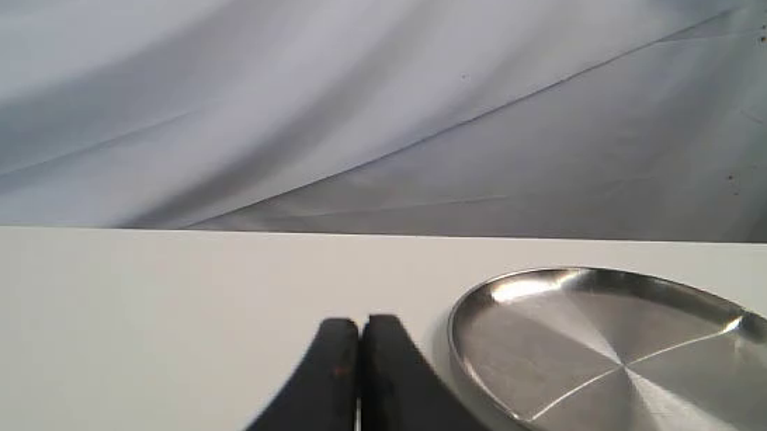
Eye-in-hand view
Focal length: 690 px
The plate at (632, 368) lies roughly 0.402m from the fingertips.
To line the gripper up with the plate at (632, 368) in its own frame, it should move 0.185m right and 0.193m down.
